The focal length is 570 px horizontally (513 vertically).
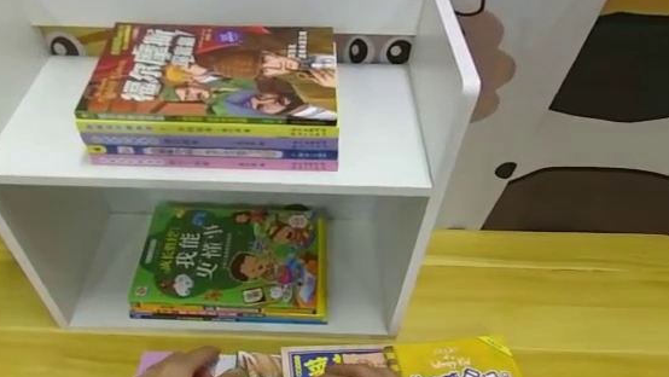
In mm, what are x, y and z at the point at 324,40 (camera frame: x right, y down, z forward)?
(-9, -147, 514)

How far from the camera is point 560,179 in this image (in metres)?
0.754

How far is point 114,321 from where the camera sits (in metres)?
0.661

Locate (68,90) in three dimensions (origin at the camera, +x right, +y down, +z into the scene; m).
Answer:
(-0.259, -0.105, 0.535)

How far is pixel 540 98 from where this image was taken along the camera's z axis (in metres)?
0.638

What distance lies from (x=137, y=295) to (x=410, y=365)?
12.71 inches

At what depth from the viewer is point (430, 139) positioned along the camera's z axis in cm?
49.9

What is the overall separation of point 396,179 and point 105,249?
0.448 metres

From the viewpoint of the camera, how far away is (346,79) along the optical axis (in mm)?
602

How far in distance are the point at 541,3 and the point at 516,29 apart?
32 mm

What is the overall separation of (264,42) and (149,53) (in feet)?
0.330

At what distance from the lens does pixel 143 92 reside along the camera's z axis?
442mm

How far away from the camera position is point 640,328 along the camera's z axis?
721 millimetres

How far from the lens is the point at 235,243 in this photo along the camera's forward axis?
0.707 metres

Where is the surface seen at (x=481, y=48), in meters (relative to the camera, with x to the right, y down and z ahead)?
(0.145, -0.154, 0.580)

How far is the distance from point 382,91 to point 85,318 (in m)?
0.452

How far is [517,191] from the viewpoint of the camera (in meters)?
0.757
